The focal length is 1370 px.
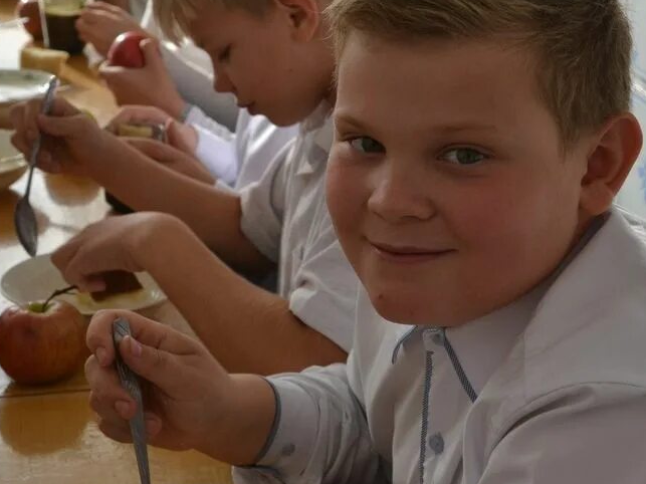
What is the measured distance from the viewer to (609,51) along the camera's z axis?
100 centimetres

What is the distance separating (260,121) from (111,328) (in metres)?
1.03

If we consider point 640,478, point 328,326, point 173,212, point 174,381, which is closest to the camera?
point 640,478

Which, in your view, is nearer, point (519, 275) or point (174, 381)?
point (519, 275)

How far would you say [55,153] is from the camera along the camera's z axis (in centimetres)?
190

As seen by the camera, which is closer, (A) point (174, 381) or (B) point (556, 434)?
(B) point (556, 434)

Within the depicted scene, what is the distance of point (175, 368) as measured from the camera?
1.19 meters

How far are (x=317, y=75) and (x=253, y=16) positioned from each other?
0.10m

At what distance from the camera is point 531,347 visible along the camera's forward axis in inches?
37.9

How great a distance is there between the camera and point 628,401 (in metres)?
0.91

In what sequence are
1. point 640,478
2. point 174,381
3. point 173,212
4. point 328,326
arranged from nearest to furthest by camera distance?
1. point 640,478
2. point 174,381
3. point 328,326
4. point 173,212

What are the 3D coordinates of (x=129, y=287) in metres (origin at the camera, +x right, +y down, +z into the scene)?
(-0.23, 0.05, 1.60)

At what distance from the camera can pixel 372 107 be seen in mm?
966

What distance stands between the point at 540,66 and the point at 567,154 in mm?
67

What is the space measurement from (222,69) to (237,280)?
27 centimetres

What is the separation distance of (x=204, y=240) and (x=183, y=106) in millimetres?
533

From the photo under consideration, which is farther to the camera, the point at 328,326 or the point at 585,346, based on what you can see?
the point at 328,326

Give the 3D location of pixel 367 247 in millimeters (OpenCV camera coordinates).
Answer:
(32, 4, 1011)

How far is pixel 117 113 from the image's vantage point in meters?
2.26

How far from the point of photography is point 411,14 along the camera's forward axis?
37.5 inches

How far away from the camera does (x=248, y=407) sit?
1.26m

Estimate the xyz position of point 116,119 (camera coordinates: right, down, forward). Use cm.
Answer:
(-33, -19, 216)

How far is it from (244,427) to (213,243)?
0.75m
